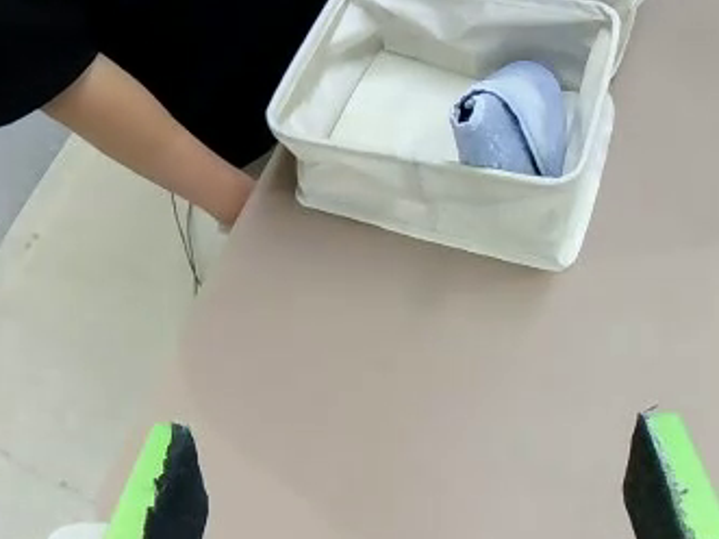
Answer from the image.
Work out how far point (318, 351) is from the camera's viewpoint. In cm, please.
about 69.8 cm
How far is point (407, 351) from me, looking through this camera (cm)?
about 68.7 cm
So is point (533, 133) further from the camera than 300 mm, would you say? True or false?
true
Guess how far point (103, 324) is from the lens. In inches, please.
about 68.8 in
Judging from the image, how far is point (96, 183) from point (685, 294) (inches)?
about 63.6 in
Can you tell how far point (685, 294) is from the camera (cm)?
about 67.2 cm
